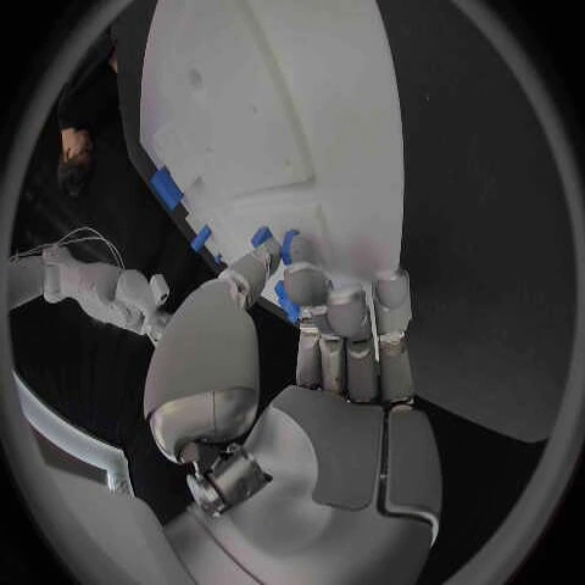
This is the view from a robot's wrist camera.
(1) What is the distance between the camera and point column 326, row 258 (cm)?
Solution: Its depth is about 13.2cm.
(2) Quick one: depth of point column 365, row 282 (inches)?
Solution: I'd estimate 5.2in.
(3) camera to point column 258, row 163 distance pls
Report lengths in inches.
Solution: Roughly 3.9in.
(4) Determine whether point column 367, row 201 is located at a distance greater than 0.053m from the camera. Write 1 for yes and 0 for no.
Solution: 1
